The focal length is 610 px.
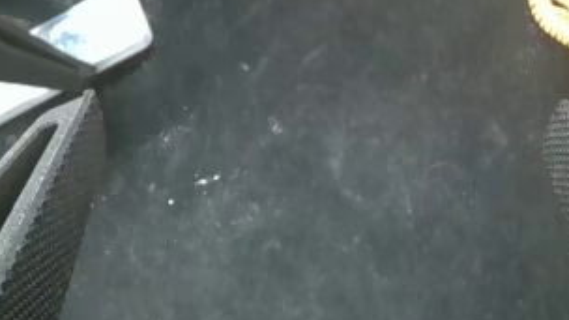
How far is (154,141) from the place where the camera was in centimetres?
27.4

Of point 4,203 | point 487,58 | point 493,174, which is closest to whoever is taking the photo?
point 4,203

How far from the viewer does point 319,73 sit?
267mm

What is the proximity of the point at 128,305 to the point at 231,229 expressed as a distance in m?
0.051

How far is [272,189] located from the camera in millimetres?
250

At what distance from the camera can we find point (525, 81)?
24.3 centimetres

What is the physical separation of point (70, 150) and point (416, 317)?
149 millimetres

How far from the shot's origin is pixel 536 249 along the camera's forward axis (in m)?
0.217

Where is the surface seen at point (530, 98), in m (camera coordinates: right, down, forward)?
(0.097, -0.024, 0.240)

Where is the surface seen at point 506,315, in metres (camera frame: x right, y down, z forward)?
(0.076, 0.053, 0.210)

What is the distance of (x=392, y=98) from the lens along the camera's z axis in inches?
10.00

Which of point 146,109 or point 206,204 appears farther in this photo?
point 146,109

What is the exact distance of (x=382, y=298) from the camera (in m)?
0.222

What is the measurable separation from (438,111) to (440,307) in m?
0.078

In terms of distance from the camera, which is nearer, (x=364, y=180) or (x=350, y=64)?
(x=364, y=180)

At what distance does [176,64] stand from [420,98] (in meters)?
0.115

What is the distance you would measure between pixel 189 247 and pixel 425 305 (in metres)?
0.095

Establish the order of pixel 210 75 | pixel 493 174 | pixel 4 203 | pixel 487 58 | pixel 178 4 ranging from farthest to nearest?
pixel 178 4 → pixel 210 75 → pixel 487 58 → pixel 493 174 → pixel 4 203

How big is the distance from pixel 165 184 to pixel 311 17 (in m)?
0.101

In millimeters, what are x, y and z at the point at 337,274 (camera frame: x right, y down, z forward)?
(20, 43, 230)

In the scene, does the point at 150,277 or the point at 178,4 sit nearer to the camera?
the point at 150,277

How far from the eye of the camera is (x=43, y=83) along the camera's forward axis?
265 mm

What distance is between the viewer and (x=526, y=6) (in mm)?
256
